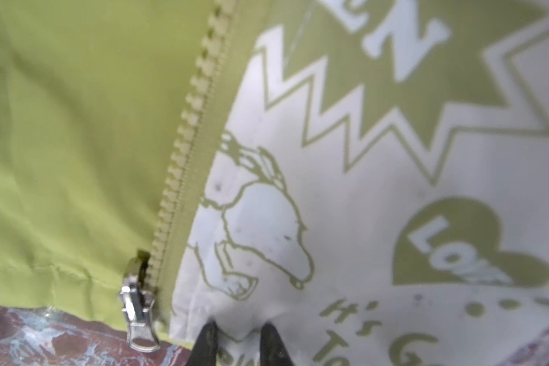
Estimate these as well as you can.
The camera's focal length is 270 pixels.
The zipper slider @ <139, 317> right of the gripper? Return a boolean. false
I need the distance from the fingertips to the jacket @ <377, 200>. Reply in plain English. The separation between the fingertips and the jacket @ <377, 200> measures 65 millimetres.
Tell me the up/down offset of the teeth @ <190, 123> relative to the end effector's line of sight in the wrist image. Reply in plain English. In the end effector's frame, the teeth @ <190, 123>'s up/down displacement from the approach line is 70 millimetres up.
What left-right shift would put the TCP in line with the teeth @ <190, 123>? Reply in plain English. In the left-right direction, the teeth @ <190, 123> is displaced from the claw by 10 millimetres left.
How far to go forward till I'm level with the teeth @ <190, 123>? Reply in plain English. Depth-wise, along the approach, the teeth @ <190, 123> lies in front of the fingers by 6 millimetres.
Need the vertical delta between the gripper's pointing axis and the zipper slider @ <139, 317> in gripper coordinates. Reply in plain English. Measured in the wrist cam image, the zipper slider @ <139, 317>'s vertical distance from the end effector's aim line is 7 millimetres up.
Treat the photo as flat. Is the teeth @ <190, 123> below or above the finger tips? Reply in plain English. The teeth @ <190, 123> appears above the finger tips in the photo.
